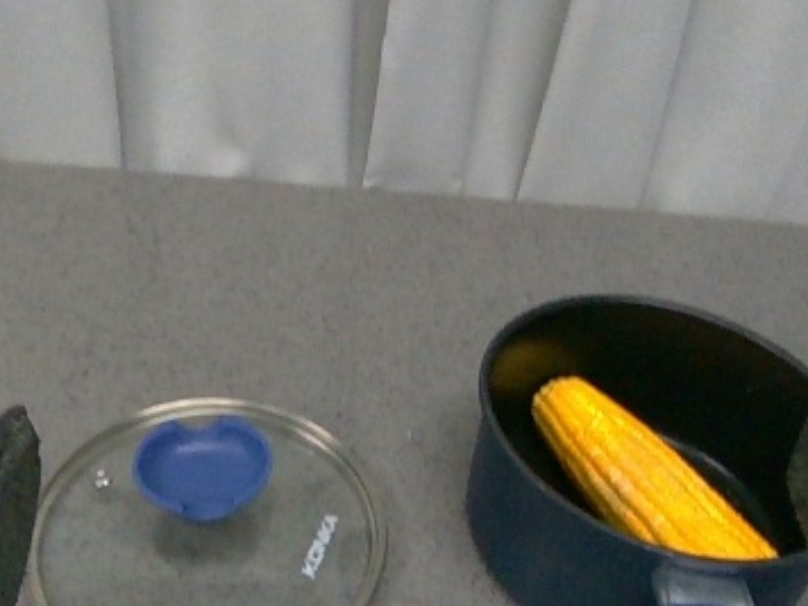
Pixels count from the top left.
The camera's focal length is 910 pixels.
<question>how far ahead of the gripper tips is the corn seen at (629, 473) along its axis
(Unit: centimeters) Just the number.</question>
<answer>22.8</answer>
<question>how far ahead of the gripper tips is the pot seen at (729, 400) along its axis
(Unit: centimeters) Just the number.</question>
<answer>29.0</answer>
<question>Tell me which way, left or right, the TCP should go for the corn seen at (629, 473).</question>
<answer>right</answer>
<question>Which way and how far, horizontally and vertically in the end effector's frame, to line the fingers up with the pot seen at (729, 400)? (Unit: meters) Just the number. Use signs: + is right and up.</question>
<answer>0.199, -0.221</answer>
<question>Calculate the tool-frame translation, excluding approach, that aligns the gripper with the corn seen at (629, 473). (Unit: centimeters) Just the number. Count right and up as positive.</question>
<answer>12.8, -21.4</answer>
